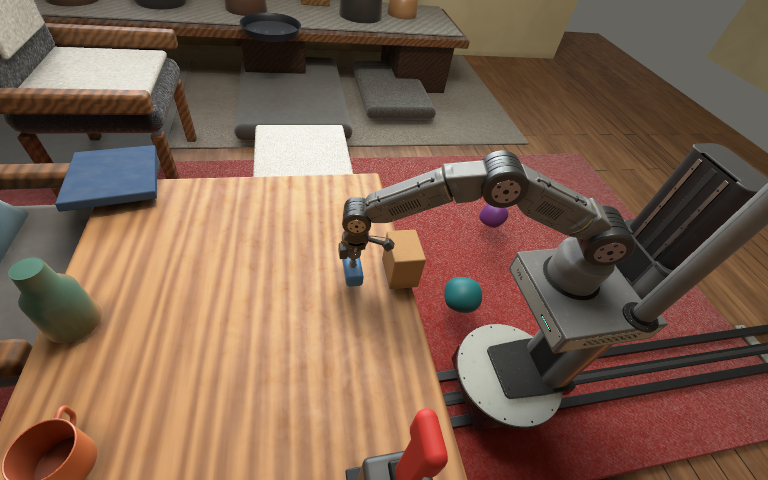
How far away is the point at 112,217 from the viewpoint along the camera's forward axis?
1.207 m

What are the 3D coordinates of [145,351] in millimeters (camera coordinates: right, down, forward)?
(-577, 270, 936)

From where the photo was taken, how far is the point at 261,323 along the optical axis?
1021 mm

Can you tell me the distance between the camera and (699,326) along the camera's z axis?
2.150 meters

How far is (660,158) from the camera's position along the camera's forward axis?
338.0 cm

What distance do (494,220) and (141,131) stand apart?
1963 mm

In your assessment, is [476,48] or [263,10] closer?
[263,10]

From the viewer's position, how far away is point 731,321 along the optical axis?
7.296ft

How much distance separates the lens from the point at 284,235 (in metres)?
1.238

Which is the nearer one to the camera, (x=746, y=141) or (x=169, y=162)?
(x=169, y=162)

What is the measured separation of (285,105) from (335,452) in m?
2.650

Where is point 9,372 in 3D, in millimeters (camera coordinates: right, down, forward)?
(-899, 318, 928)

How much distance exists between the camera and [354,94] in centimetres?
349.2

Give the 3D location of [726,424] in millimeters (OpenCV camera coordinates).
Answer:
(1578, 850, 1781)

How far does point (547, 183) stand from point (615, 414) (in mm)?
1460

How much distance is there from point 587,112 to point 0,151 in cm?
469.0

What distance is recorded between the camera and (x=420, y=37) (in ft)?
10.667

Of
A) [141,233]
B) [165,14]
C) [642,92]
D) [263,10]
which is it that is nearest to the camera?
[141,233]

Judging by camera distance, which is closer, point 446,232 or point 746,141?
point 446,232

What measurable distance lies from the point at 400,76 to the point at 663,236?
295.7 cm

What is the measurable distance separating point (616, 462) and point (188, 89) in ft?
12.328

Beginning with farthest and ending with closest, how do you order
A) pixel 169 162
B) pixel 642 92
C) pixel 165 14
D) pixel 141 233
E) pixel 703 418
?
1. pixel 642 92
2. pixel 165 14
3. pixel 169 162
4. pixel 703 418
5. pixel 141 233

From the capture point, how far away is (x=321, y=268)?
1166 millimetres
